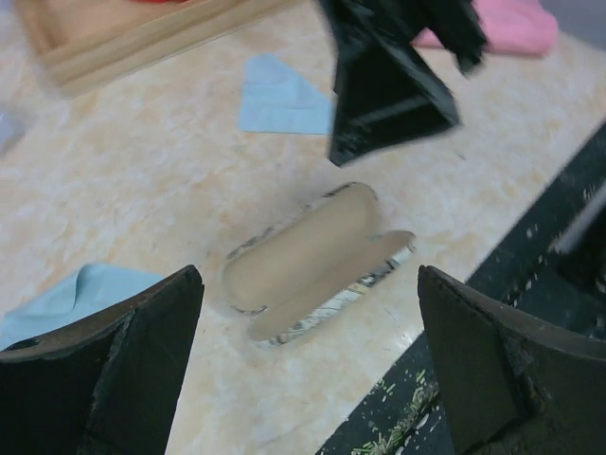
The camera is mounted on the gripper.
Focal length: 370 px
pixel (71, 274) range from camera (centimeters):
33
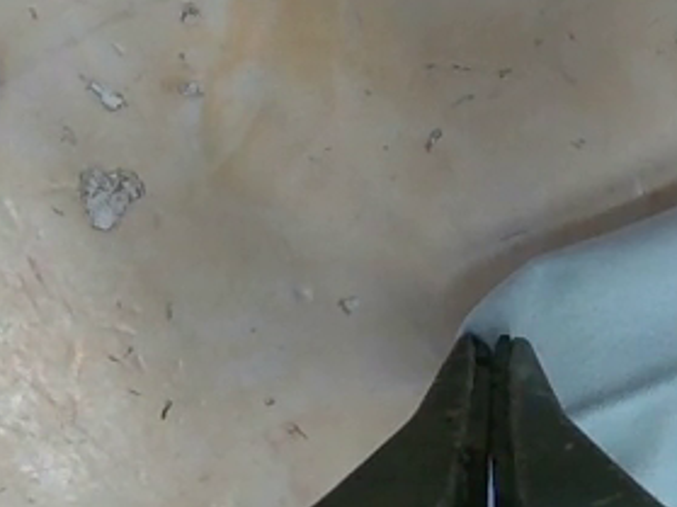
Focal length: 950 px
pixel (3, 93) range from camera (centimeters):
14
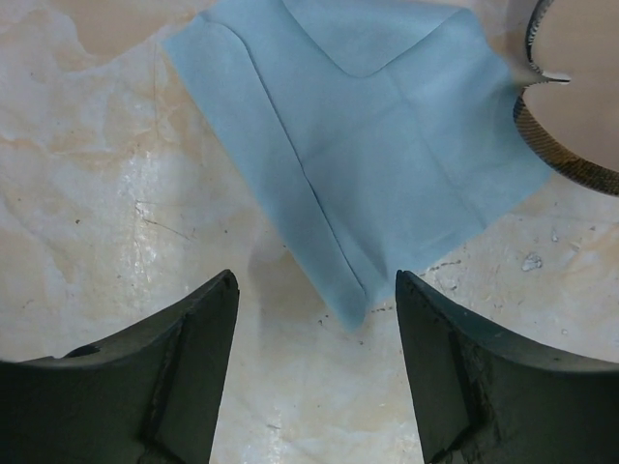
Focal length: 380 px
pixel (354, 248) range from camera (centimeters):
16
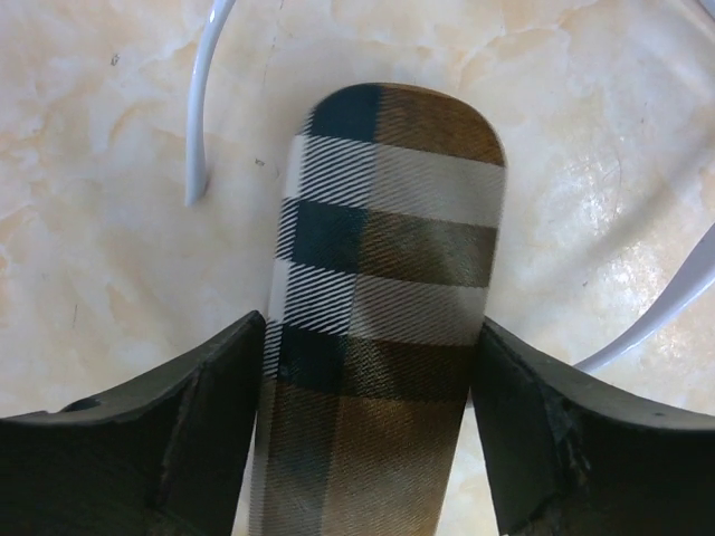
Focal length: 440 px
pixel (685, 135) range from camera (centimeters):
14
